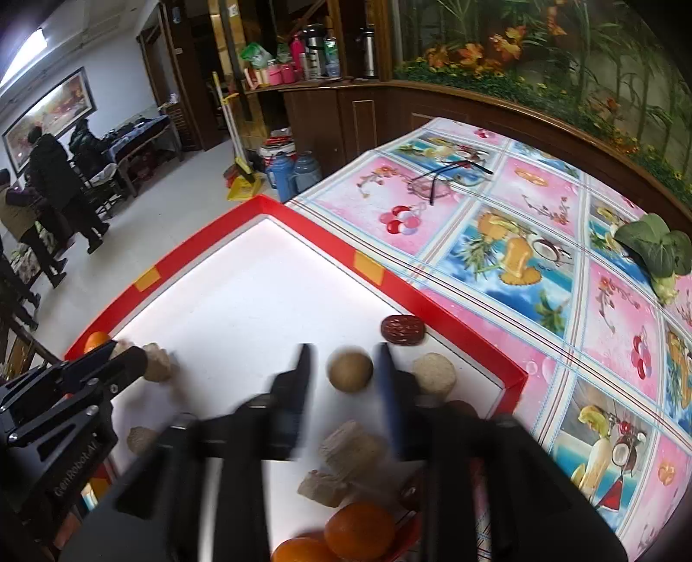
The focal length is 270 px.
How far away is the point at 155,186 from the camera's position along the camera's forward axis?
7.974ft

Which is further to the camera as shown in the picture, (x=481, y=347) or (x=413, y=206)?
(x=413, y=206)

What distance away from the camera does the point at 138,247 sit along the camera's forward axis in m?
1.686

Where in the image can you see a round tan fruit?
(349, 371)

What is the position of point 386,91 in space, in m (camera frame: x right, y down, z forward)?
(0.209, -0.932, 1.019)

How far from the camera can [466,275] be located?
201mm

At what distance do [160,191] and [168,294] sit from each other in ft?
9.799

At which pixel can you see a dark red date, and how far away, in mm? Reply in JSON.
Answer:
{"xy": [402, 330], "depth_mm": 157}

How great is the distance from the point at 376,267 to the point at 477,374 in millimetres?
96

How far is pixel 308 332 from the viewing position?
173 millimetres

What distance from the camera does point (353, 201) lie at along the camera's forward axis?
27.0 centimetres

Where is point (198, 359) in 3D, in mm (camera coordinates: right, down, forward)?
(-102, 52, 163)

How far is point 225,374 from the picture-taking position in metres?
0.156

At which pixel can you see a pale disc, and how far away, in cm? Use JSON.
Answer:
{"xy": [434, 373], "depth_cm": 13.7}

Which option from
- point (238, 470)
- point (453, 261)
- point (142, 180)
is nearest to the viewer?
point (238, 470)

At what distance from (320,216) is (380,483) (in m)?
0.229

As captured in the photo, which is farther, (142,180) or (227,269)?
(142,180)

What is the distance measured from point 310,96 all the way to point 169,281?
1362 millimetres

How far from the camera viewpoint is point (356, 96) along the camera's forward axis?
1.061 metres

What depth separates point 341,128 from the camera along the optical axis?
120.3 cm
